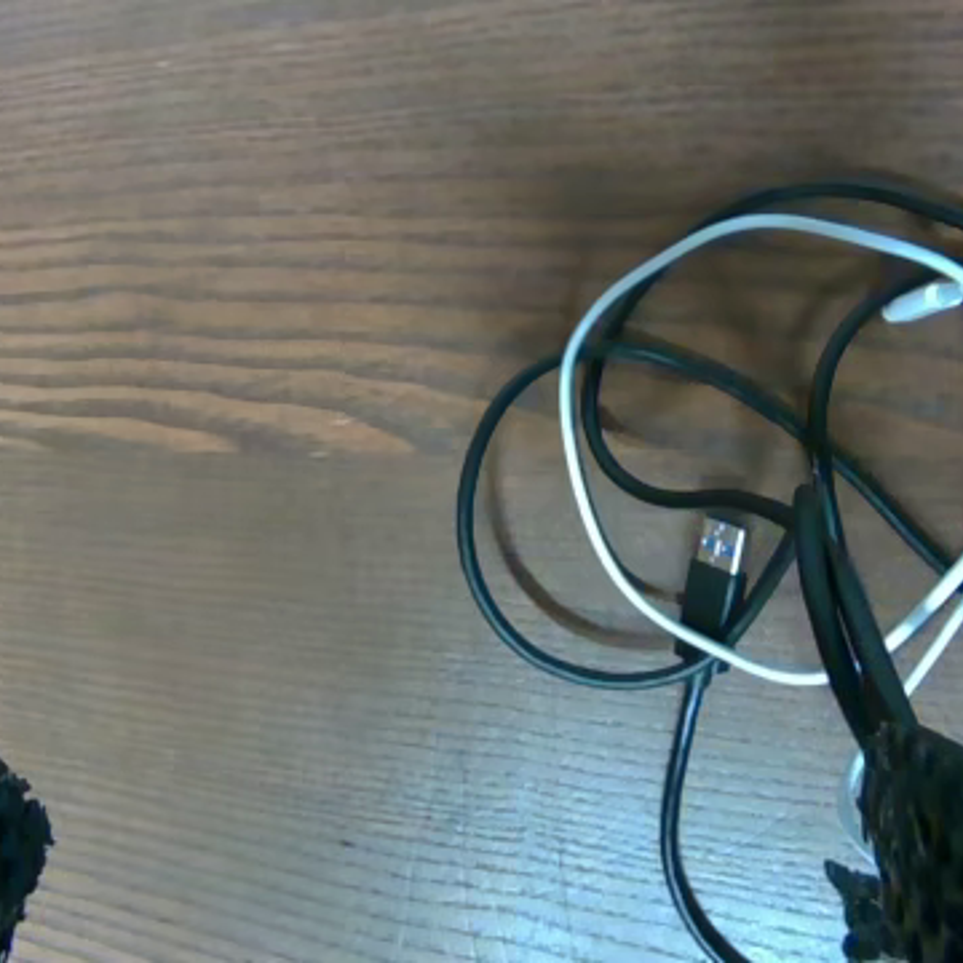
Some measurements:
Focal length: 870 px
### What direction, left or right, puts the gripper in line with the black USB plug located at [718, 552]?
Right

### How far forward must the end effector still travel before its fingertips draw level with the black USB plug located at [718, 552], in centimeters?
13 centimeters

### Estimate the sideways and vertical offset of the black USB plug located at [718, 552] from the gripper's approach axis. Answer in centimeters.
8 centimeters right, then 5 centimeters down

